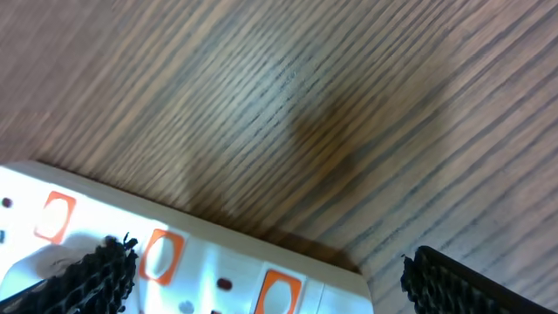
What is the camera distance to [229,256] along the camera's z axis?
0.398 ft

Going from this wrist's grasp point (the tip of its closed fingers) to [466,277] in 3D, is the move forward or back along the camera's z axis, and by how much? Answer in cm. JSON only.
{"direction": "back", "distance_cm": 2.4}

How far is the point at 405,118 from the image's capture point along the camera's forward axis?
12.3 centimetres

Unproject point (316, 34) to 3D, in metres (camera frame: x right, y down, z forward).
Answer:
(0.018, -0.053, 0.123)

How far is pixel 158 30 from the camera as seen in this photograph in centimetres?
13.3

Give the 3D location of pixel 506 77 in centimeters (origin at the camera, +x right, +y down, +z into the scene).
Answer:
(9.5, -3.2, 11.5)

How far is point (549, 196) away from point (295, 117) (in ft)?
0.371

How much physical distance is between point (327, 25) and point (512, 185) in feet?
0.344

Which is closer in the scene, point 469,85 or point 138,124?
point 469,85

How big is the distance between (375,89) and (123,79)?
12.0 cm

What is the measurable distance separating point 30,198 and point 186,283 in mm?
84

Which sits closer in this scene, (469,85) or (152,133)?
(469,85)

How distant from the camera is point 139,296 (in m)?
0.121

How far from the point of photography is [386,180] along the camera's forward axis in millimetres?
127

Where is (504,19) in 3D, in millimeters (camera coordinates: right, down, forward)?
(91, -55, 112)

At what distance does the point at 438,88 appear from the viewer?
0.119 m

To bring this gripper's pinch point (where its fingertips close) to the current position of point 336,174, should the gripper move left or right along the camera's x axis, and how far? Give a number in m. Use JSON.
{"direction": "right", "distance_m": 0.028}

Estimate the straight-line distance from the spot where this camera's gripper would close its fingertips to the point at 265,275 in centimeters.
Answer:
2.9

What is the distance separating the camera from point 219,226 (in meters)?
0.139

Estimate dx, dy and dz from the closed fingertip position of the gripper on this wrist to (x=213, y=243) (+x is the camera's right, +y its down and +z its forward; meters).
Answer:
(-0.027, 0.003, 0.028)

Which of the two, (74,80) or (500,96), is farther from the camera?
(74,80)

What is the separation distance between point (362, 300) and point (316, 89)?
92 millimetres

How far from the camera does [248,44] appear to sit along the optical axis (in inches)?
5.04

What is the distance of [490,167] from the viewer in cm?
12.0
